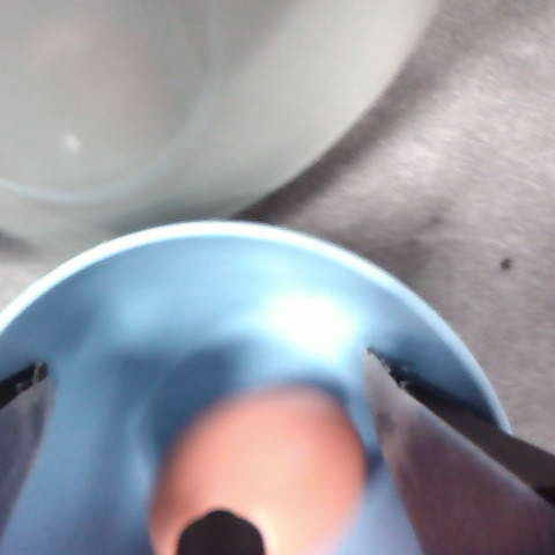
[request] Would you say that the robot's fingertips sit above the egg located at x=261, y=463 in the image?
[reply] yes
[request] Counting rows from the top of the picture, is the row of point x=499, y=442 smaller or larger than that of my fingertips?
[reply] larger
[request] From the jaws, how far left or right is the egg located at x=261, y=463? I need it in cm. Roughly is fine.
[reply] 1 centimetre right
